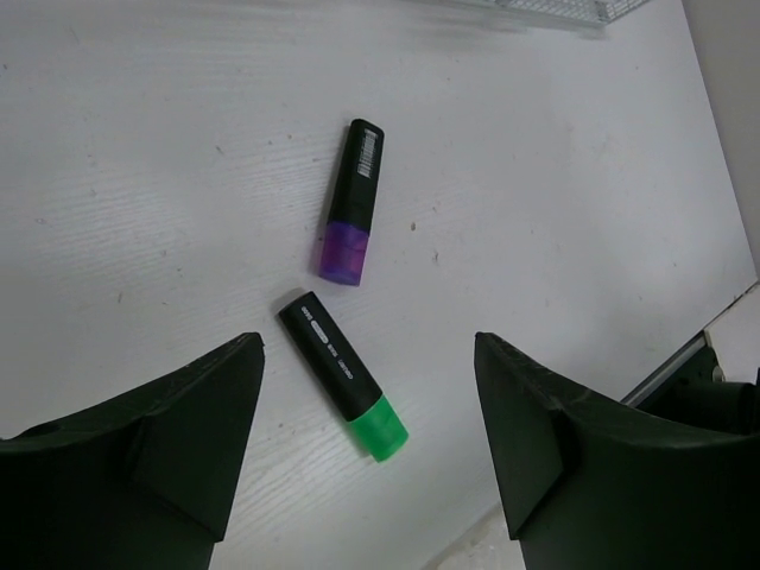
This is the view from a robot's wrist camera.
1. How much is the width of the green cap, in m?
0.025 meters
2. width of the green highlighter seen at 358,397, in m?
0.025 meters
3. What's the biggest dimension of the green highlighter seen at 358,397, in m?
0.104 meters
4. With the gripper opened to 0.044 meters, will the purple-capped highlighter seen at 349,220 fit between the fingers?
yes
